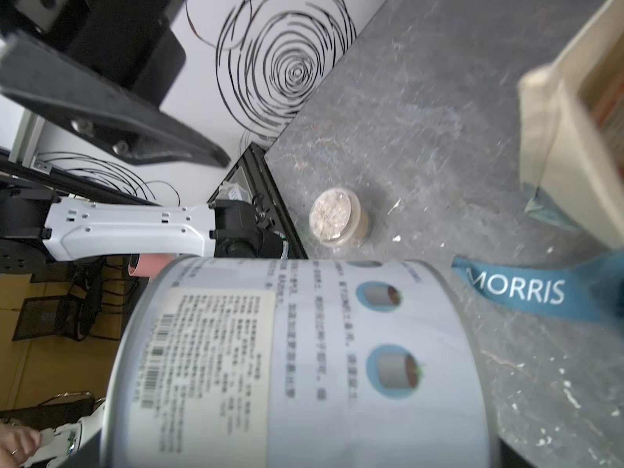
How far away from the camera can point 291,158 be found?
1.811ft

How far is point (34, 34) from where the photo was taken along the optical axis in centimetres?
9.9

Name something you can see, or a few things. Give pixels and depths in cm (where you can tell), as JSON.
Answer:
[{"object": "metal tin can", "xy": [291, 364], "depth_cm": 5.9}, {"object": "cream canvas bag", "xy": [558, 133]}]

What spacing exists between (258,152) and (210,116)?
5.19 inches

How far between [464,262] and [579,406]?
13.6 centimetres

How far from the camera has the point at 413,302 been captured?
7.2cm

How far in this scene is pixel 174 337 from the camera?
0.196ft

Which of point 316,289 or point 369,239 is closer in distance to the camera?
point 316,289

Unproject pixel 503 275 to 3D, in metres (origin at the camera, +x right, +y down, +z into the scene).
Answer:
(0.194, 0.039, 0.283)

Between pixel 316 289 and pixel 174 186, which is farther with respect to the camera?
pixel 174 186

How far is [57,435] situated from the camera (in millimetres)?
709

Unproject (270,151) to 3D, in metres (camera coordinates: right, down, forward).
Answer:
(-0.101, -0.182, 0.609)

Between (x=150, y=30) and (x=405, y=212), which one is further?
(x=405, y=212)

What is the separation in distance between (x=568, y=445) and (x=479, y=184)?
234 millimetres

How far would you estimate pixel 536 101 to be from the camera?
116 mm

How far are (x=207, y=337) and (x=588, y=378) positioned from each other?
32.0 cm

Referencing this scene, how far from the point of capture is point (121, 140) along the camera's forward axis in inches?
4.85

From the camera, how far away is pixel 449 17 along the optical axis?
1.327ft
